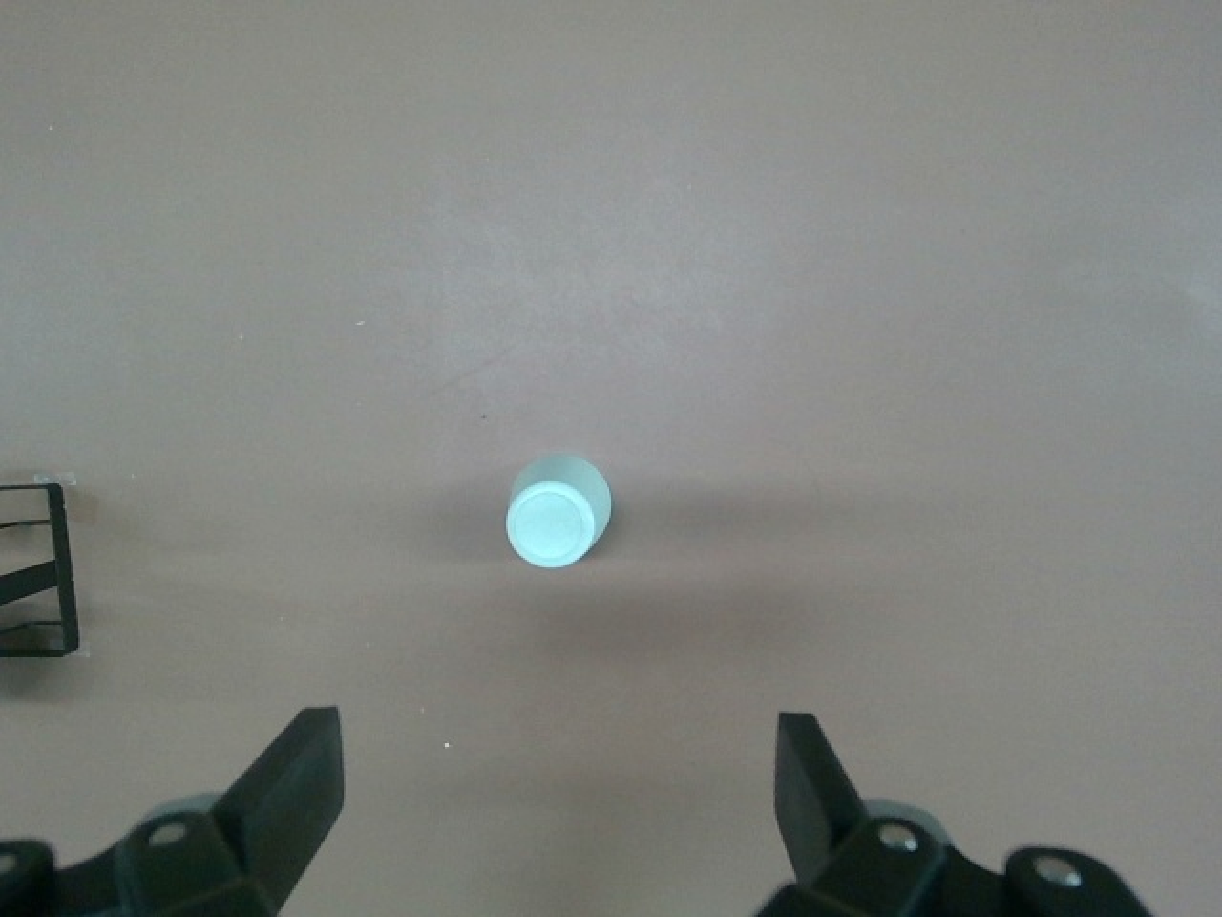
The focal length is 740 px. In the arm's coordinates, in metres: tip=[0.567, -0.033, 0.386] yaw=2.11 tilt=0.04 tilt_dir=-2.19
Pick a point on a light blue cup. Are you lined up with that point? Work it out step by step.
Light blue cup: at (558, 516)
Where the gripper would land: (603, 507)
Error right in the picture ≈ -0.028 m
Error up in the picture ≈ 0.000 m
Picture right, in the arm's axes = (cos(yaw), sin(yaw)) = (cos(2.11), sin(2.11)) = (-0.513, 0.858)
Picture up, in the arm's axes = (-sin(yaw), cos(yaw)) = (-0.858, -0.513)
Move = error right × picture right + error up × picture up = -0.028 × (-0.513, 0.858) + 0.000 × (-0.858, -0.513) = (0.014, -0.024) m
Goal = tip + move = (0.567, -0.033) + (0.014, -0.024) = (0.581, -0.057) m
Distance to move = √(0.014² + (-0.024)²) = 0.028 m
Lined up (within 0.02 m)? 0.028 ≥ 0.02, so no
